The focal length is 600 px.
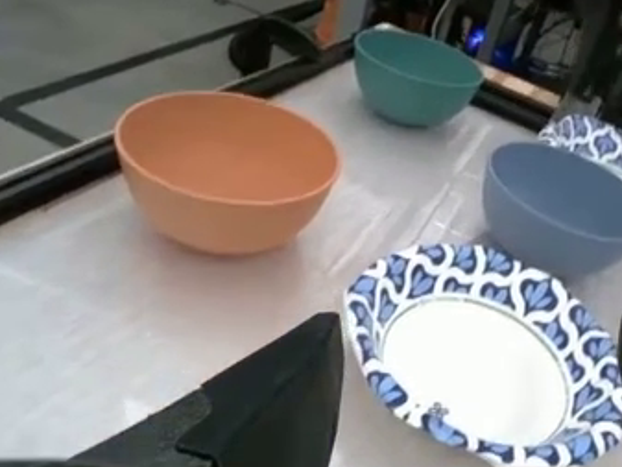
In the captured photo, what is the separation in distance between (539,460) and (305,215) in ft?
0.70

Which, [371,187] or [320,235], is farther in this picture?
[371,187]

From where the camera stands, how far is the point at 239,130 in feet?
1.62

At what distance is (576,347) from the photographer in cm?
39.6

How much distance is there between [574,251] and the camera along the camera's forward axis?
0.44 meters

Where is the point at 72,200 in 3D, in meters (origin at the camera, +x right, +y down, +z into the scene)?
(-0.166, -0.024, 0.467)

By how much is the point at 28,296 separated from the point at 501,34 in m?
2.02

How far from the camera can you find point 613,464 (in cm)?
34.2

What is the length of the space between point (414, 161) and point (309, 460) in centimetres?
56.7

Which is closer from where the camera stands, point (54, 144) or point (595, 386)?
point (595, 386)

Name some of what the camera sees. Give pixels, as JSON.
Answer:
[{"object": "table", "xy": [255, 335]}]

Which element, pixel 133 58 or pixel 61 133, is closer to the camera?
pixel 61 133

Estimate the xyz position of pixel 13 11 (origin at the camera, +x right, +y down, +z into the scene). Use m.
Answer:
(-1.139, -0.869, 2.599)

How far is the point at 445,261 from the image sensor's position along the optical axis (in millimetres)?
432

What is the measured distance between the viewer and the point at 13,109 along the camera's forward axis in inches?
79.65

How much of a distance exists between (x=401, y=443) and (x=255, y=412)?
0.942ft

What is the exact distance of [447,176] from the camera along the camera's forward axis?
2.030ft

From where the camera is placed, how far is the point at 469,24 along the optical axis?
2461 mm
